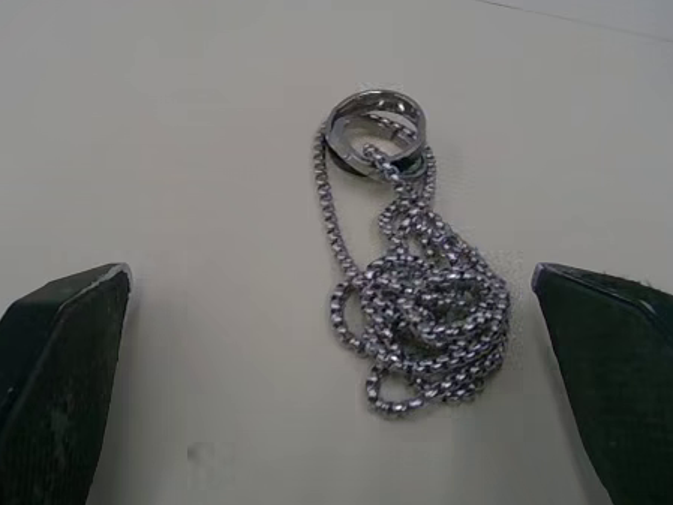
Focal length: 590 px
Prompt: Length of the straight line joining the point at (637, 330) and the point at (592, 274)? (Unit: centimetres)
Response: 1.8 centimetres.

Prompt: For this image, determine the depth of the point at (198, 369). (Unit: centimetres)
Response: 10.1 centimetres.

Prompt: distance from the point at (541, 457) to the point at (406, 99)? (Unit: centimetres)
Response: 7.7 centimetres.

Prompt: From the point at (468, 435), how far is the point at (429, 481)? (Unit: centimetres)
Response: 1.1 centimetres.

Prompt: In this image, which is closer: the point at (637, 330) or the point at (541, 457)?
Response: The point at (637, 330).

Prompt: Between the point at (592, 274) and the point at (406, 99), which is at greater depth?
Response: The point at (406, 99).

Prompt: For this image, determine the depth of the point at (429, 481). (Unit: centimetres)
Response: 9.5 centimetres.

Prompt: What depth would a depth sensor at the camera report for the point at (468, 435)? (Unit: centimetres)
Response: 10.0 centimetres.

